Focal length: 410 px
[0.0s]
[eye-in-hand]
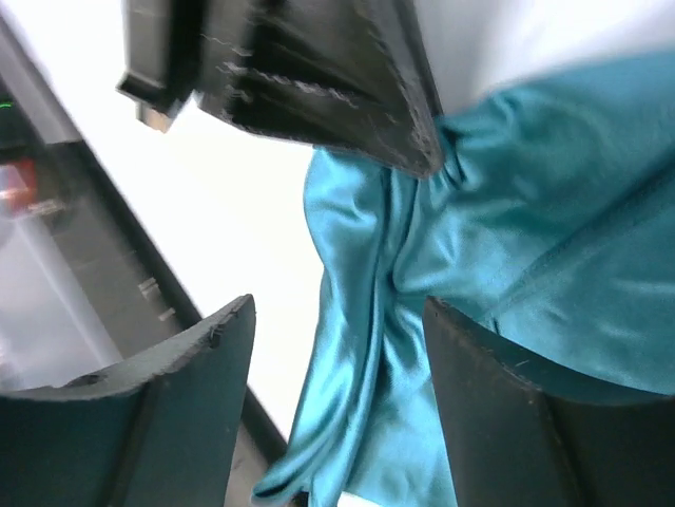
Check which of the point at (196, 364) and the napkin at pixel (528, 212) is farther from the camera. Of the point at (196, 364) and the napkin at pixel (528, 212), the one sitting further away is the napkin at pixel (528, 212).
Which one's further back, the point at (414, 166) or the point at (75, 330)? Of the point at (414, 166) and the point at (75, 330), the one farther from the camera is the point at (75, 330).
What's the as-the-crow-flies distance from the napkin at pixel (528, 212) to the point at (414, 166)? The distance from the napkin at pixel (528, 212) to the point at (414, 166) is 4.5 centimeters.
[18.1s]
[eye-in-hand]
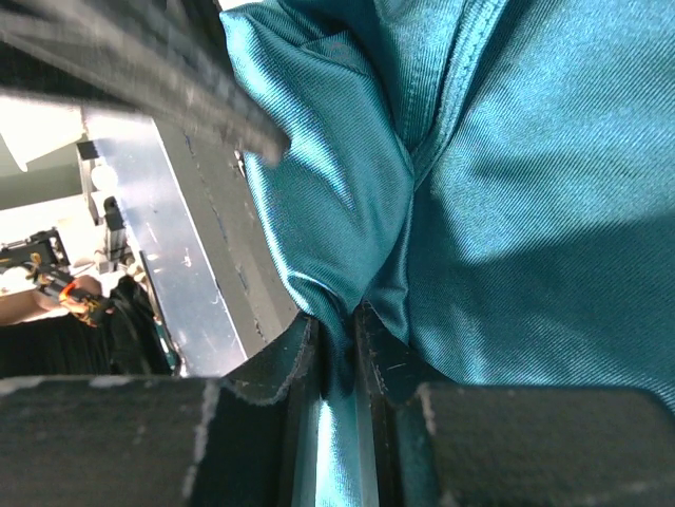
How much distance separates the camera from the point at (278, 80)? From the viewpoint of this photo, the point at (278, 80) is 10.6 centimeters away.
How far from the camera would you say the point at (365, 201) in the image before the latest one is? From where the picture was taken, the point at (365, 201) in the image before the latest one is about 17.3 centimeters away.
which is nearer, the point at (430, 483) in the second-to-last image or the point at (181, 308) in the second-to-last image Of the two, the point at (430, 483) in the second-to-last image and the point at (181, 308) in the second-to-last image, the one nearest the camera is the point at (430, 483) in the second-to-last image.
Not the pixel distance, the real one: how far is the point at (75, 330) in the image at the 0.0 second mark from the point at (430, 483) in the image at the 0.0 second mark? Measured point to point, the point at (75, 330) in the image at the 0.0 second mark and the point at (430, 483) in the image at the 0.0 second mark are 39.3 centimeters apart.
